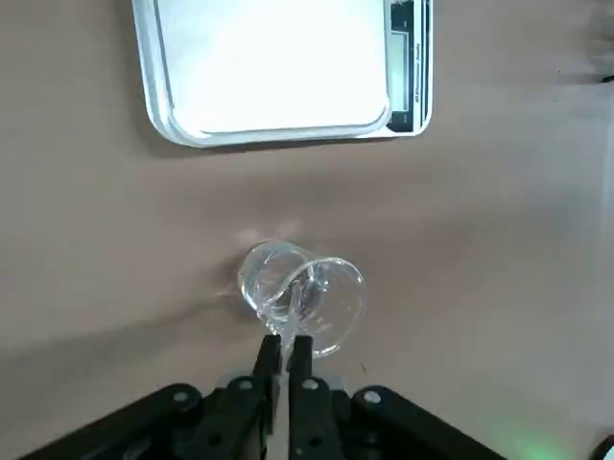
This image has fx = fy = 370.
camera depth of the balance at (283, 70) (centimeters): 21.0
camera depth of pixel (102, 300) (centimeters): 21.8
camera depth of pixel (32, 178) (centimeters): 19.4
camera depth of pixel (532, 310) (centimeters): 42.8
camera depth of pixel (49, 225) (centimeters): 20.0
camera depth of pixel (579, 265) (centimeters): 46.1
